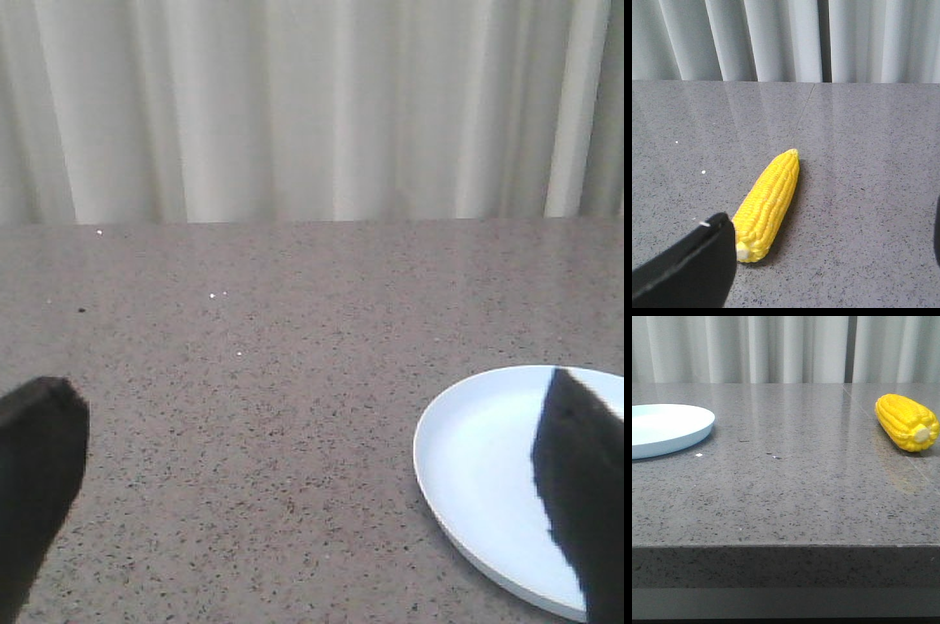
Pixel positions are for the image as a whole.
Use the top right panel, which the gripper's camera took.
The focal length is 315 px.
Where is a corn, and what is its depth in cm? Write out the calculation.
Location: (768, 205)
Endpoints: (746, 195), (785, 214)
Apparent size = sqrt((785 - 746)^2 + (214 - 195)^2) = 43 px
True size ≈ 4.8 cm
Depth = focal length * true size / apparent size = 315 * 4.8 / 43 = 35.2 cm
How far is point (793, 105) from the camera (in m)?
0.636
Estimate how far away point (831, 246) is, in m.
0.345
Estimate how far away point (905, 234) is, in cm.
35.4
